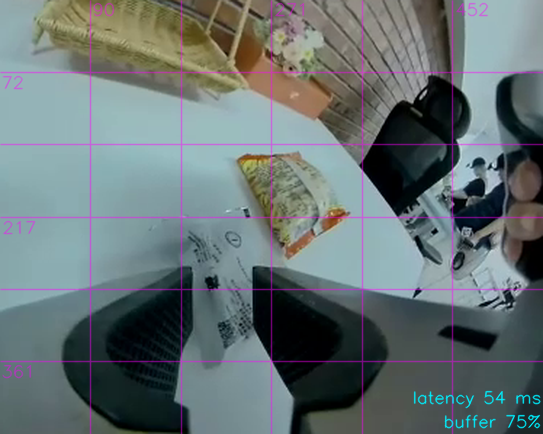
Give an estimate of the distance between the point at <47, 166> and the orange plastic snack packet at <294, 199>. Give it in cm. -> 18.3 cm
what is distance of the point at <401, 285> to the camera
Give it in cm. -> 31.9 cm
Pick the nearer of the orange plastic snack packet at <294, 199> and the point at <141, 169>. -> the point at <141, 169>
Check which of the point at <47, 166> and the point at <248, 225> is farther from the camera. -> the point at <248, 225>
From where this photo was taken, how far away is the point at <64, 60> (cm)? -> 12.0 cm
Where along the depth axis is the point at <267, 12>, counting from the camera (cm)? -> 37.3 cm
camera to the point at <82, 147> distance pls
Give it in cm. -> 10.8 cm
